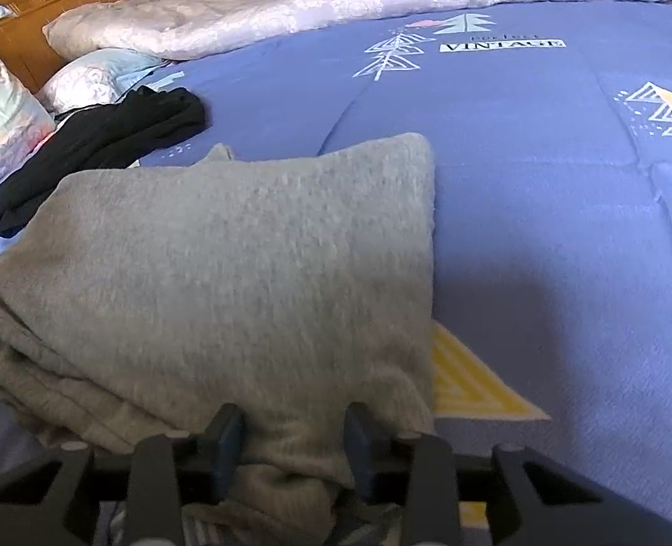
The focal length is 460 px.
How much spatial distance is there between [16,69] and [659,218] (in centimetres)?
144.8

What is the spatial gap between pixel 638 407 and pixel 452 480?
14.0 cm

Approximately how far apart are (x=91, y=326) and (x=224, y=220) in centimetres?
7.1

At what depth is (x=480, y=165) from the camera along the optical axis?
13.31 inches

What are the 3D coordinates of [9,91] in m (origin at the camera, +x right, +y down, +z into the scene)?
(-0.664, -0.394, 0.743)

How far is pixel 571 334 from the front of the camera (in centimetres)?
20.2

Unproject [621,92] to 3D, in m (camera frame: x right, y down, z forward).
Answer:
(0.292, -0.187, 0.386)

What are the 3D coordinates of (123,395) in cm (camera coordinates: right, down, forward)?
(-7.2, 4.1, 14.5)

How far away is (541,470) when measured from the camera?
0.078m

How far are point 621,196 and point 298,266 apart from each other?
23.2 centimetres

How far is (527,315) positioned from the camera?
22.0 cm

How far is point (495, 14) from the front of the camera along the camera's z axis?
0.691m

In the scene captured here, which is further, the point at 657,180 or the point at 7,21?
the point at 7,21

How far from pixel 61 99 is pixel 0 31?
42.6cm

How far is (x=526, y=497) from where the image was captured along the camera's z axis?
6.7cm

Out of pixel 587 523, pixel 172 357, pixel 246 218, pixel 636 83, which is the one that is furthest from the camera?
pixel 636 83

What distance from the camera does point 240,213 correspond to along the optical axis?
0.196 m

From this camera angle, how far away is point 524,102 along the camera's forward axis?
0.408 metres

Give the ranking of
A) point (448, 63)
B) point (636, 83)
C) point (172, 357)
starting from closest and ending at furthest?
point (172, 357) → point (636, 83) → point (448, 63)

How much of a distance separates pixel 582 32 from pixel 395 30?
32.0 cm

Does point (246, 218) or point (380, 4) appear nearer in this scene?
point (246, 218)

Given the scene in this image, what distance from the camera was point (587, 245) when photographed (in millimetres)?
244

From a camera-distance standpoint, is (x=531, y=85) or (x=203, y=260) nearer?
(x=203, y=260)
